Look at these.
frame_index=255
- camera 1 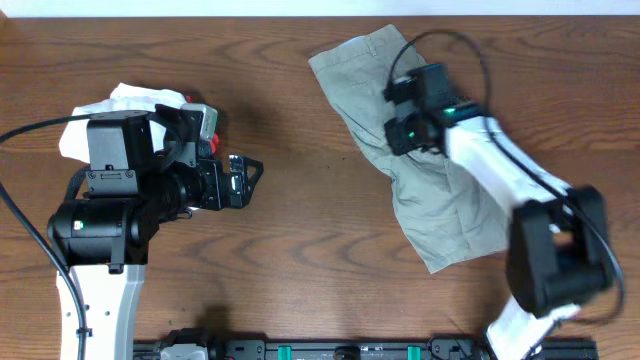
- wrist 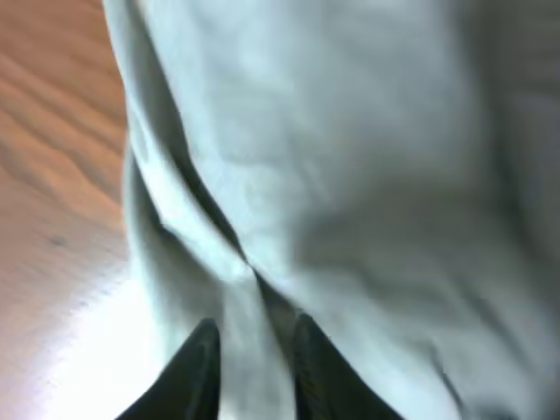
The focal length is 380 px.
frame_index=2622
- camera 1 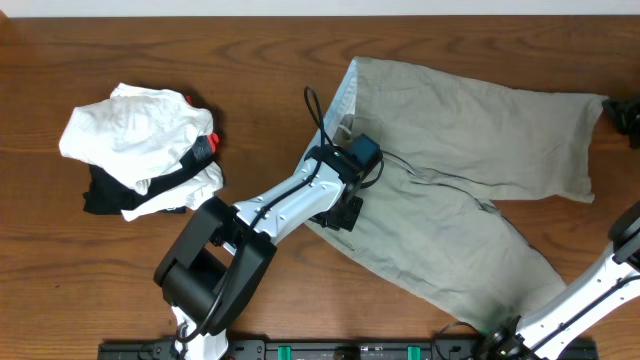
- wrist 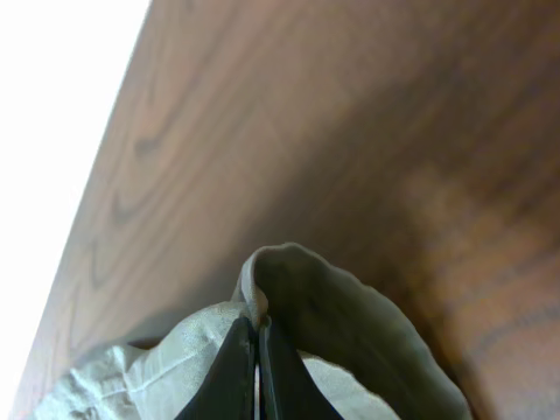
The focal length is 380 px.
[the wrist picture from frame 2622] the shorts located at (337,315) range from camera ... 15 cm
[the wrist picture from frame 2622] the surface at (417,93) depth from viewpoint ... 14 cm
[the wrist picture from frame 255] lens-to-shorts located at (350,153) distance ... 17 cm
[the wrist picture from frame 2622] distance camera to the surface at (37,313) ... 54 cm
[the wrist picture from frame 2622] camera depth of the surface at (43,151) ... 34 cm
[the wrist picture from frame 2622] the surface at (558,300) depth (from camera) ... 12 cm
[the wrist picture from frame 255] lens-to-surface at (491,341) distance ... 16 cm
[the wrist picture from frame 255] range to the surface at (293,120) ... 17 cm
